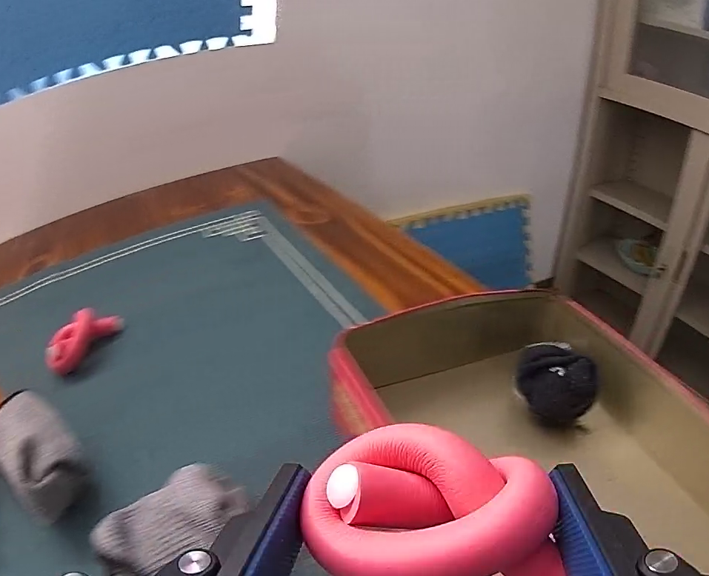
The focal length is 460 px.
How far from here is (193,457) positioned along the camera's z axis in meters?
0.269

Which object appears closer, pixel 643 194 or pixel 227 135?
pixel 227 135

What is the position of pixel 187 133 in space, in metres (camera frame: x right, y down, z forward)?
(-0.305, -0.281, 0.754)

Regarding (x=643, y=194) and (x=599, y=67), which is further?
(x=643, y=194)

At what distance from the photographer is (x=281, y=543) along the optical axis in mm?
88

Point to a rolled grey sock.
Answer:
[37, 454]

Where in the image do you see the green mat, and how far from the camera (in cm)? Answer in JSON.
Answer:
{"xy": [215, 350], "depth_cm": 36.1}

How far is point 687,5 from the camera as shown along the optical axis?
0.862 m

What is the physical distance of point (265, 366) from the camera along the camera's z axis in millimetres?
342

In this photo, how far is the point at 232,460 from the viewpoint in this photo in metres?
0.267

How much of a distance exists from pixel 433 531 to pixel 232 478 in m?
0.203

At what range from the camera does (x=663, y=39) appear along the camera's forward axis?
0.956 metres

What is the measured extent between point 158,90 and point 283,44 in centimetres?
23.9

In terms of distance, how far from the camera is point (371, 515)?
9.6 centimetres

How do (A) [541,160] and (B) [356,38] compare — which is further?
(A) [541,160]

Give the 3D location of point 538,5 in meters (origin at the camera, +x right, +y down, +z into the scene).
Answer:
(0.434, -0.758, 0.956)

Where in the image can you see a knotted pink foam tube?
(422, 517)

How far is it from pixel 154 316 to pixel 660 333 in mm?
1406

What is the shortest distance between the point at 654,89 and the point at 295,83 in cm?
96.0

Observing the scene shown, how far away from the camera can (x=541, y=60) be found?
105.2 centimetres
